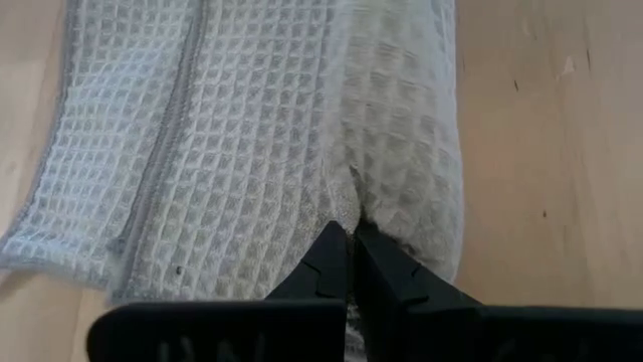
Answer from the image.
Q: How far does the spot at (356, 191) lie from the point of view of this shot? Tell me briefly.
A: 9.9 centimeters.
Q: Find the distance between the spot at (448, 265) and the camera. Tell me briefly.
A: The depth is 9.7 centimeters.
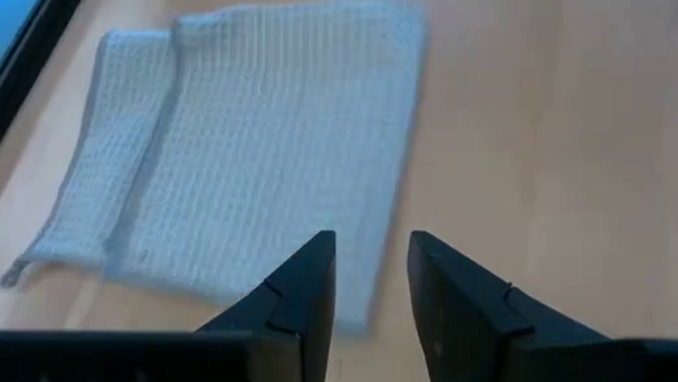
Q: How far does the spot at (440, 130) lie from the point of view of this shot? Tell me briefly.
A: 21.3 centimeters.
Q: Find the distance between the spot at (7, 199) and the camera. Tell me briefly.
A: The depth is 29.7 centimeters.
